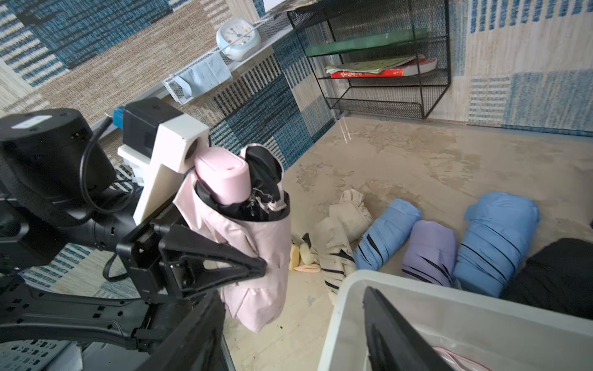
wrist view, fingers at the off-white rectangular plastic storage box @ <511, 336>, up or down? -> down
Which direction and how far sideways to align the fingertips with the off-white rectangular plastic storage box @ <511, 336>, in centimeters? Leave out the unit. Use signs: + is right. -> 21.9
